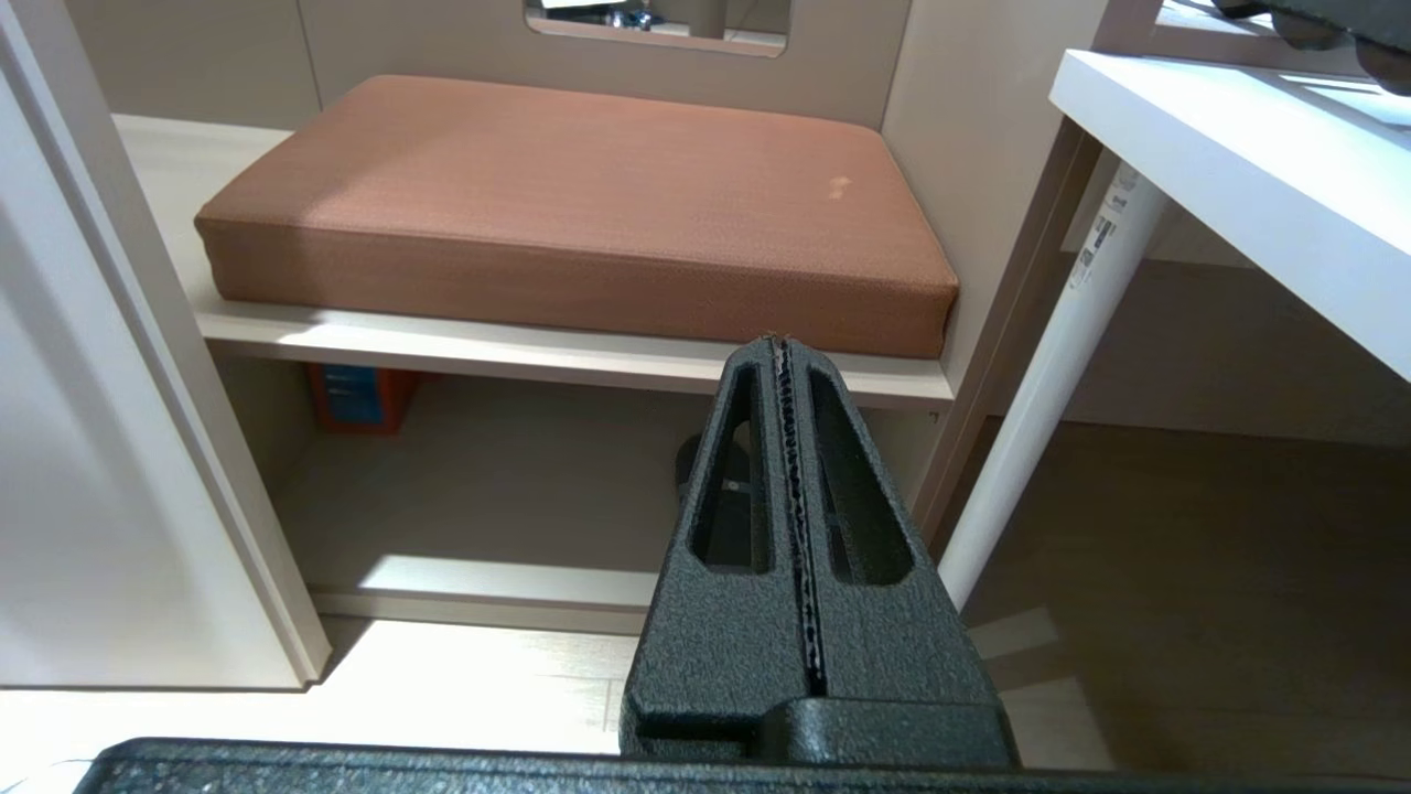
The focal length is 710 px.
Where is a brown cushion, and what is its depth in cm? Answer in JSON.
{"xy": [573, 199], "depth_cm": 67.0}
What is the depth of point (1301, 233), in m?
0.264
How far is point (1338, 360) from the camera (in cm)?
120.4
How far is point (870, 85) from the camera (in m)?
0.920
